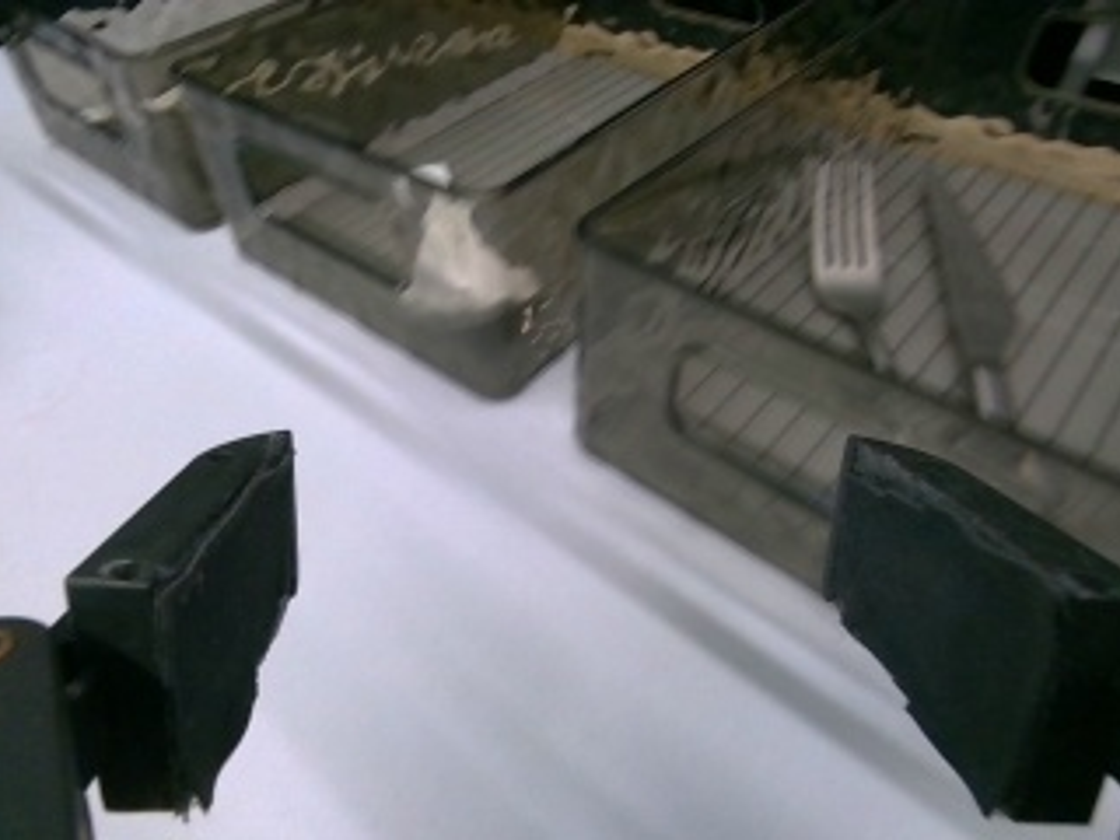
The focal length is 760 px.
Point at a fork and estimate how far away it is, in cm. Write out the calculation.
Position in the image: (845, 239)
Edges: (812, 270), (881, 264)
Apparent size = sqrt((881 - 812)**2 + (270 - 264)**2) = 69 px
True size ~ 2.6 cm
Depth = focal length * true size / apparent size = 760 * 2.6 / 69 = 28.6 cm
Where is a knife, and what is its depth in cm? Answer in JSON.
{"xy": [974, 299], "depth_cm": 26.9}
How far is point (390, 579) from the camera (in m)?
0.208
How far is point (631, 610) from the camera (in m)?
0.196
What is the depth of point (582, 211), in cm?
23.0
